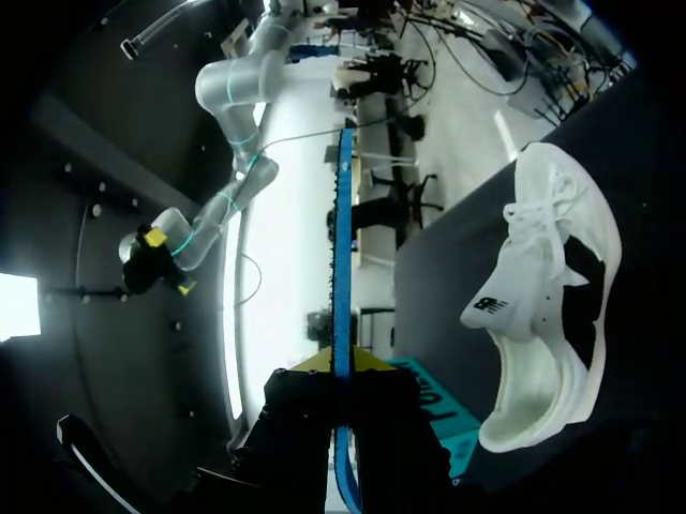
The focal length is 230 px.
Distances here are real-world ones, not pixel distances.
Now find how far pixel (x=283, y=115) is from pixel (x=257, y=331). Tell me briefly.
approx 382 cm

Tell me the distance from the camera to pixel (x=203, y=112). Tell me briefly.
Depth: 263 cm.

From the camera, how far is pixel (x=283, y=115)? Answer in a sentence.
Its depth is about 348 cm.

At what distance from the camera does pixel (x=358, y=123) appear? Tell me briefly.
Looks like 303 cm.

